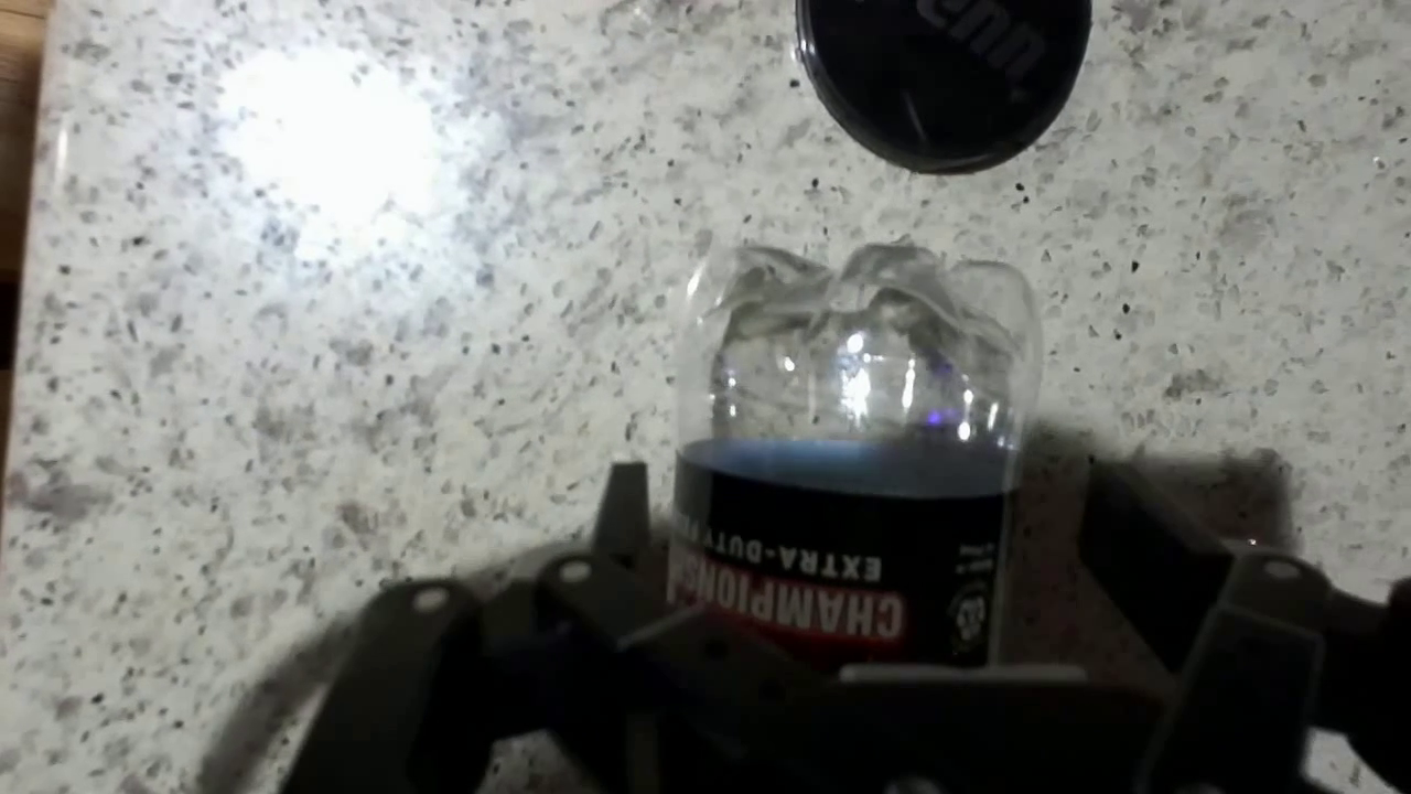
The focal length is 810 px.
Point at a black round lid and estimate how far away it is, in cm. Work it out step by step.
Position in the image: (948, 76)
Edge pixels: (812, 87), (1073, 87)
Apparent size = 1073 - 812 = 261 px
Physical size ~ 7.0 cm
Distance from the camera = focal length * physical size / apparent size = 810 * 7.0 / 261 = 21.7 cm
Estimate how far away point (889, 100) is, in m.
0.21
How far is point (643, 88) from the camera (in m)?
0.21
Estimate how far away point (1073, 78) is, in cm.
21.5
